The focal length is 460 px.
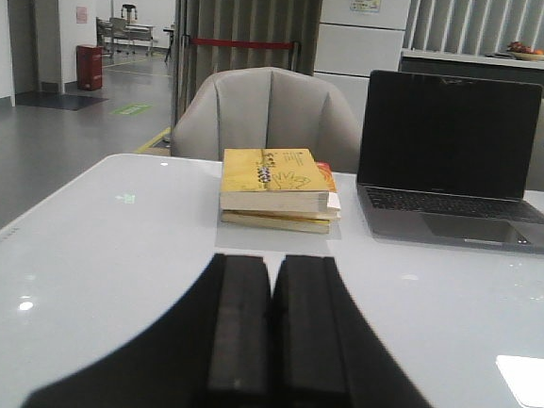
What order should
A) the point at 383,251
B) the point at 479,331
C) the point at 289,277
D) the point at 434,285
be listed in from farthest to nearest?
the point at 383,251
the point at 434,285
the point at 479,331
the point at 289,277

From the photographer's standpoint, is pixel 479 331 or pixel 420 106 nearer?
pixel 479 331

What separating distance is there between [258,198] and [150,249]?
0.150 m

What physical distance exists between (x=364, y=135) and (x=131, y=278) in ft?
1.621

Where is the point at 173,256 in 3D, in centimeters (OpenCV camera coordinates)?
(-11.9, 6.3, 56.1)

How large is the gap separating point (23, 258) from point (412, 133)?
635 millimetres

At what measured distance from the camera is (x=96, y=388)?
0.065 meters

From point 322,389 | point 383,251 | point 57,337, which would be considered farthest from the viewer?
point 383,251

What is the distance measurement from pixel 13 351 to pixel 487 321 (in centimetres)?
44.2

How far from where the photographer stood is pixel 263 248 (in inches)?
23.59

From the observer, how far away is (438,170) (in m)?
0.836

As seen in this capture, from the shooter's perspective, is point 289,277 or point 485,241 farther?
point 485,241

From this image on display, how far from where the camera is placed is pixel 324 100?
1188 mm

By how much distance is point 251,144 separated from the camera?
3.988ft

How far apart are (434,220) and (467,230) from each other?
0.158ft

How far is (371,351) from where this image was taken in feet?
0.267

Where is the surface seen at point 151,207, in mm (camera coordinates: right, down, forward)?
(-181, 5, 696)

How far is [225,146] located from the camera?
1191 mm

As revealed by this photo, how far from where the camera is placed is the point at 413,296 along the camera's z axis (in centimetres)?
51.8

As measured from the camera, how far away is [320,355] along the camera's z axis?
7.8cm

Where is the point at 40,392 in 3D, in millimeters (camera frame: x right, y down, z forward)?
(-31, 25, 64)

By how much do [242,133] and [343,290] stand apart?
1.124 meters
